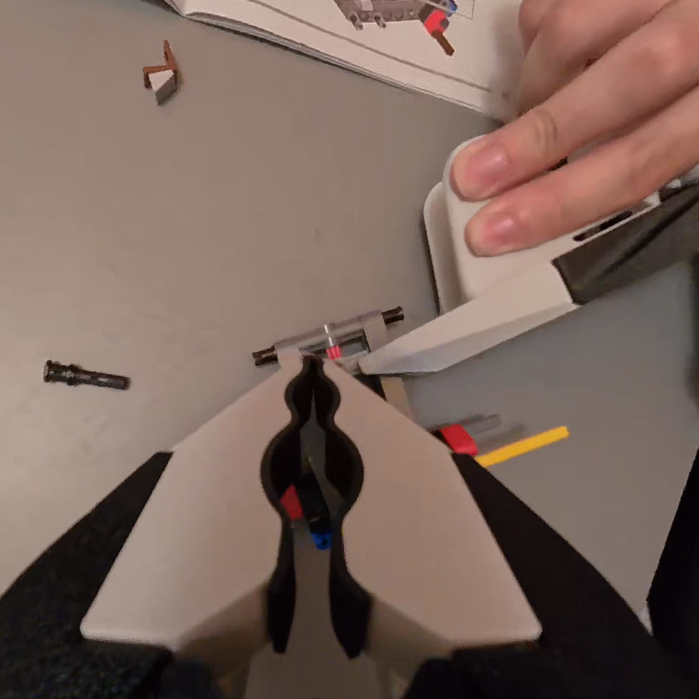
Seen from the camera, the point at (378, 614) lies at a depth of 6.5 cm.
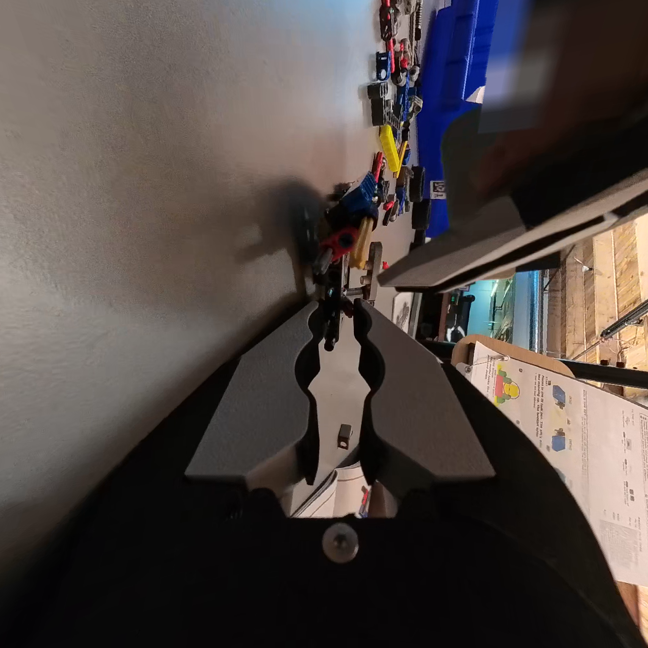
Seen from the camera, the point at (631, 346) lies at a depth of 423.4 cm.
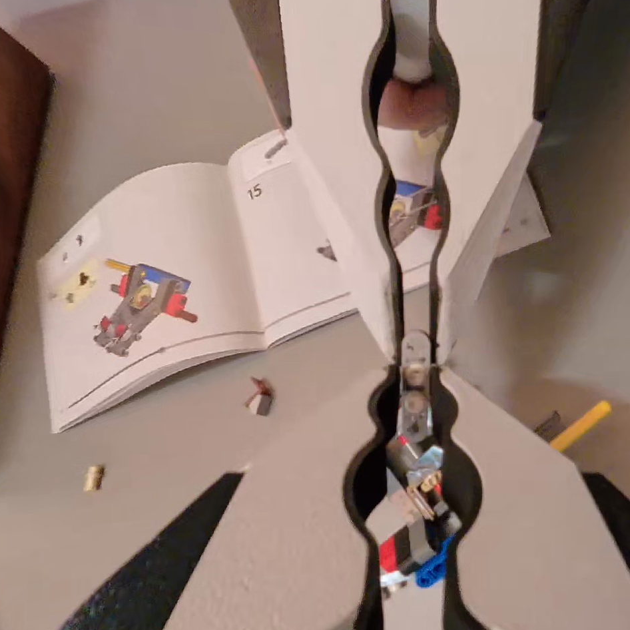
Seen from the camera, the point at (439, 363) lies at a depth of 14.5 cm.
